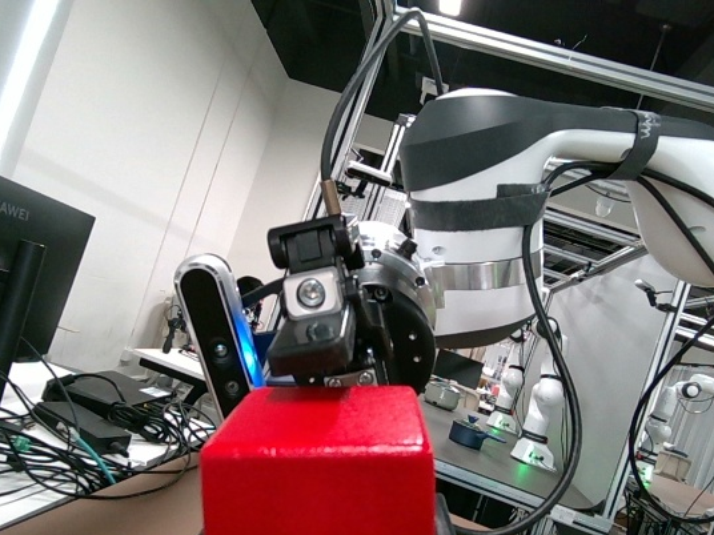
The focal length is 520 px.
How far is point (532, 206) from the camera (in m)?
0.375
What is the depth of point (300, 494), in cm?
10.6
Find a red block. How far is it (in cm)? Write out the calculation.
Position in the image: (317, 475)
Edges: (204, 513), (433, 513)
Size in pixels = 433 - 204 = 229 px
True size ≈ 4.7 cm
Distance from the camera = focal length * true size / size in pixels = 520 * 4.7 / 229 = 10.7 cm
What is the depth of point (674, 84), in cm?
114.0
